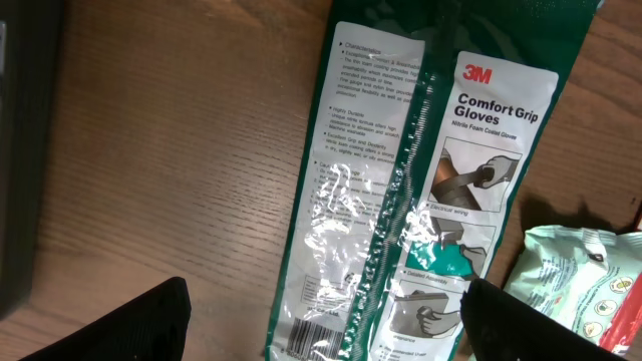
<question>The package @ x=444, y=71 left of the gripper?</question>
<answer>no</answer>
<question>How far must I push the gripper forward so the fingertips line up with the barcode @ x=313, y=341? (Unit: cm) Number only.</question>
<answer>8.5</answer>
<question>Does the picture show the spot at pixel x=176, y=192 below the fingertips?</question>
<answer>no</answer>
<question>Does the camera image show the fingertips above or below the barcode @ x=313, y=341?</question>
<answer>above</answer>
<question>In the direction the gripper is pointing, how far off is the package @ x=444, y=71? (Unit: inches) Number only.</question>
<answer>4.6</answer>
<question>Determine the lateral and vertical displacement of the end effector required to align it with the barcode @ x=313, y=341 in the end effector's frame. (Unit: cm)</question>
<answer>left: 0.7, then down: 13.0</answer>
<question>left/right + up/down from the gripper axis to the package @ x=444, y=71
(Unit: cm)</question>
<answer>right: 6.7, then up: 4.8</answer>
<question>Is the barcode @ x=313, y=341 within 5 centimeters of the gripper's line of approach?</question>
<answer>no</answer>
